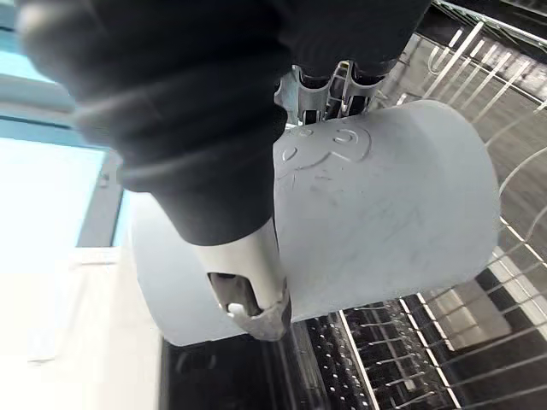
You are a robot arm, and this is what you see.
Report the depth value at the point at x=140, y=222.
3.8 inches
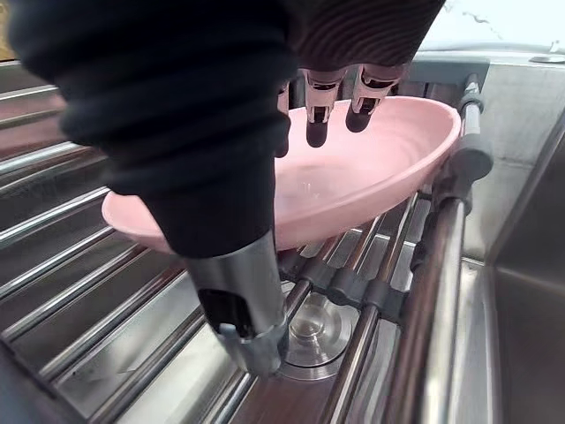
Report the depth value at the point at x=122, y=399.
5.1 inches
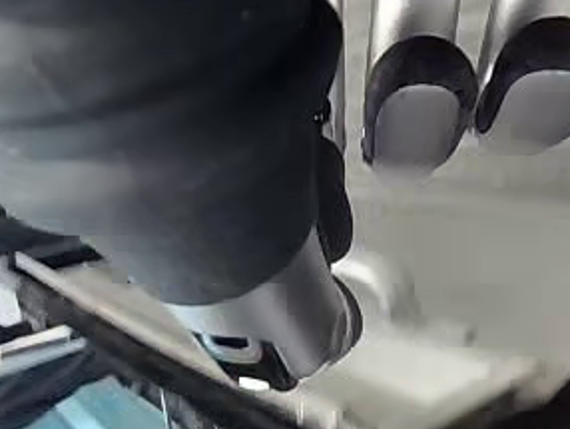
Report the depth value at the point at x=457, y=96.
4.7 inches
